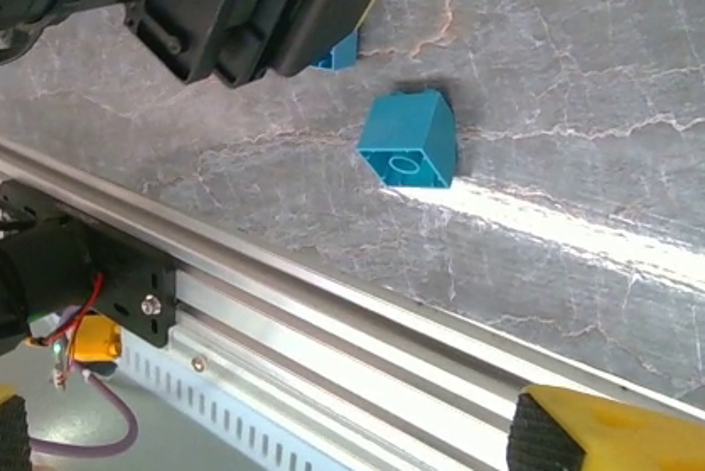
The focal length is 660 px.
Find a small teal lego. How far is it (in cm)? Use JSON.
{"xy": [407, 140], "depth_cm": 26.8}
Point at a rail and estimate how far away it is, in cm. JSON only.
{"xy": [395, 340], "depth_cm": 33.4}
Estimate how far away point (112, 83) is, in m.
0.43
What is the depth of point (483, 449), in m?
0.32
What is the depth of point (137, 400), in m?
0.50
